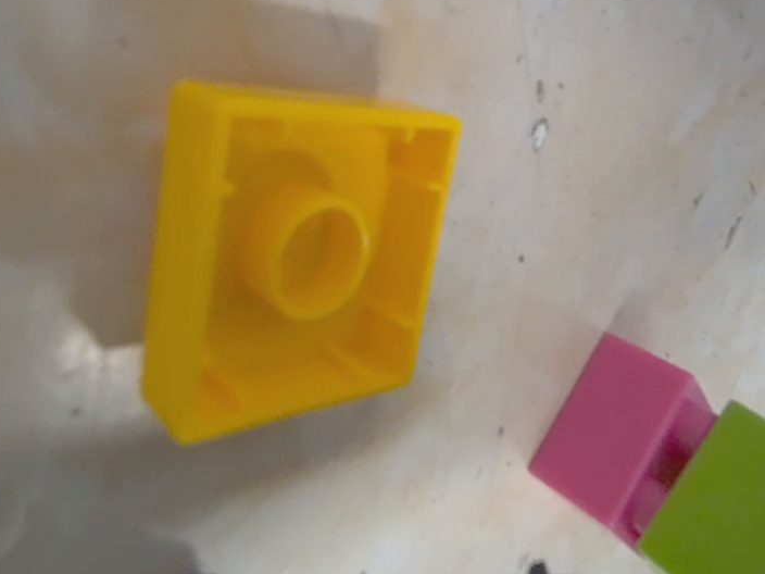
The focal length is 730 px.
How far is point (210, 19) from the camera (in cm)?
7.4
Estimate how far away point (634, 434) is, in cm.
13.7
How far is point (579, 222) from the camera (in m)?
0.131
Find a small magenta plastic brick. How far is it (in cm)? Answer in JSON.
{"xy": [631, 423], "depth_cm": 13.8}
